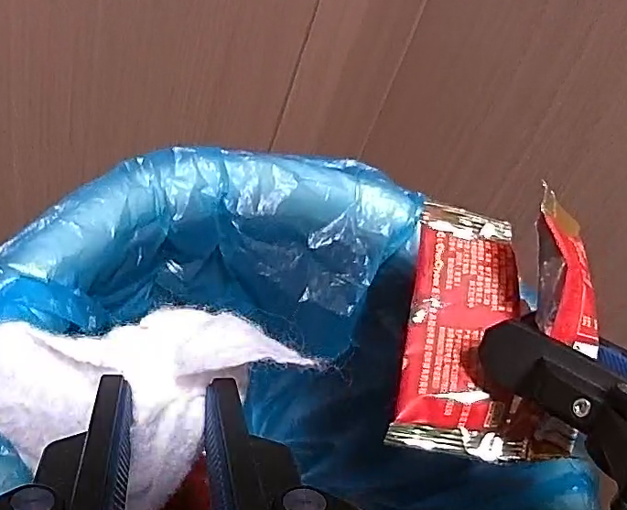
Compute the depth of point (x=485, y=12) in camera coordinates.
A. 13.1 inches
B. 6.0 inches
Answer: A. 13.1 inches
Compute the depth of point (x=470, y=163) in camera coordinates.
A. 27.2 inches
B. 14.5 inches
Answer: B. 14.5 inches
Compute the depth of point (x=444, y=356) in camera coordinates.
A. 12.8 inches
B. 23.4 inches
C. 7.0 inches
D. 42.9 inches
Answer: C. 7.0 inches
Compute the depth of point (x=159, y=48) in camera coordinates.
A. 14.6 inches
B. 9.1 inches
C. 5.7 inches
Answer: A. 14.6 inches
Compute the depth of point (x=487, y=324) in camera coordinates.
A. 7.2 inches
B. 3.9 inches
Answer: A. 7.2 inches
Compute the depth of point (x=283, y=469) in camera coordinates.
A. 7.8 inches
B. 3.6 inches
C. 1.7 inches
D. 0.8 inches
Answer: B. 3.6 inches
